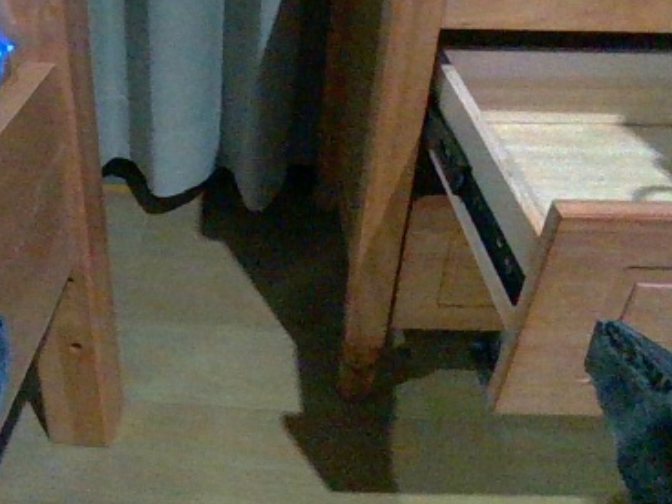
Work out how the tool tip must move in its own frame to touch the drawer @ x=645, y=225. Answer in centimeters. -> 16.6 right, 9.5 down, 17.9 forward
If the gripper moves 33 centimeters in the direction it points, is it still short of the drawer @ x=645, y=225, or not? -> no
